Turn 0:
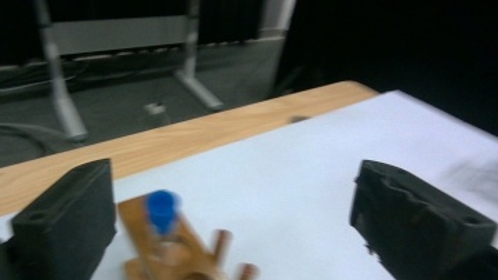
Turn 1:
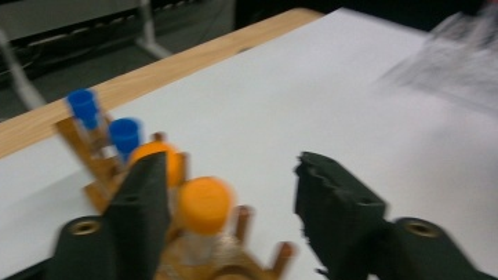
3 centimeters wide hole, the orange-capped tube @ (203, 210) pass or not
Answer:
yes
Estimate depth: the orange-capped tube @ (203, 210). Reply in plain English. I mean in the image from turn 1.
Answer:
I'd estimate 11.1 centimeters.
